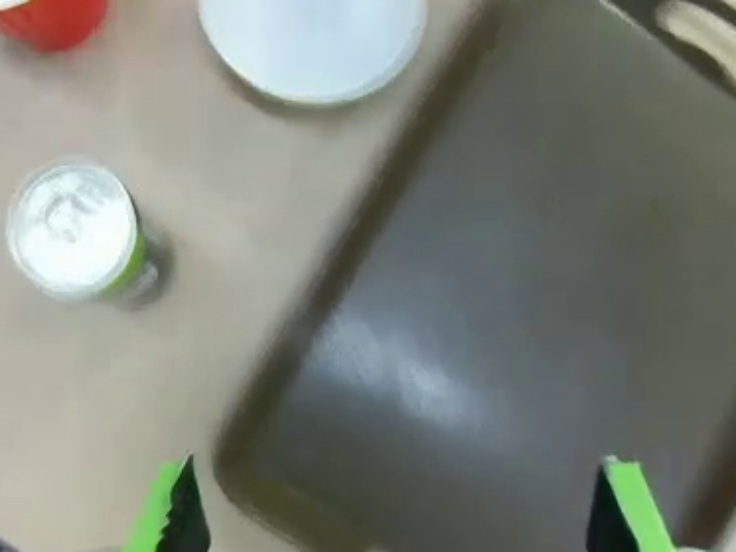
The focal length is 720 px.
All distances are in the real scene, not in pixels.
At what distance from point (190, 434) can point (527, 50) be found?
29.3 cm

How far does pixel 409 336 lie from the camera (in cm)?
38.6

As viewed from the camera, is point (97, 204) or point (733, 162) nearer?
point (97, 204)

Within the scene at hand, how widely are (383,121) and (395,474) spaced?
0.195m

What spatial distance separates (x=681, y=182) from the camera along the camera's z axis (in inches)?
16.20

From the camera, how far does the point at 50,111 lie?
37.4cm

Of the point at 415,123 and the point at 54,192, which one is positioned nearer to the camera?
the point at 54,192

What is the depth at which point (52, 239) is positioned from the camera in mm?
264

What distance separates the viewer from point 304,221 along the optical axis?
0.387m

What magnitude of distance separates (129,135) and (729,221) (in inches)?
14.39

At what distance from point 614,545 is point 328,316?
0.906 feet

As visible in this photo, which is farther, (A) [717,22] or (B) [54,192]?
(A) [717,22]

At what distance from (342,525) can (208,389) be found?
0.104 meters

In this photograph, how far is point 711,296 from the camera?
16.08 inches

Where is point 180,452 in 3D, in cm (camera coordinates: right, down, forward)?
(-10.1, 9.5, 37.0)

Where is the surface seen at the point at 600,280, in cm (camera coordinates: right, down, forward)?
(13.5, 0.3, 40.0)

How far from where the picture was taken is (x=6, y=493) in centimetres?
35.7

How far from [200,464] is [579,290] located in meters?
0.233

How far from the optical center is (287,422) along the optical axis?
377 millimetres

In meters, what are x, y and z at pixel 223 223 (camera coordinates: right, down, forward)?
(-0.078, -0.028, 0.381)

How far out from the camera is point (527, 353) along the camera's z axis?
39.2 centimetres
